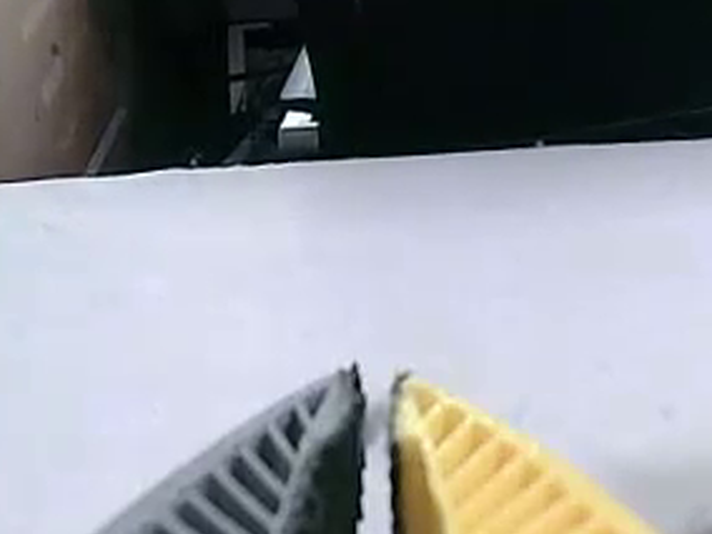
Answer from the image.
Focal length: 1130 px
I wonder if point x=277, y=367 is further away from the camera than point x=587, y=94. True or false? False.
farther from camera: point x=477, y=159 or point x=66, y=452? I think point x=477, y=159.
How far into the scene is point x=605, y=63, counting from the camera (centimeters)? About 70.8 centimeters.
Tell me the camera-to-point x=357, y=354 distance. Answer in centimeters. 43.3 centimeters from the camera.
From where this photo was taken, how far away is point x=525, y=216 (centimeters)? Roughly 49.5 centimeters from the viewpoint.
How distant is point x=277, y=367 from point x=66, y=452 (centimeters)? My estimate is 7.8 centimeters.
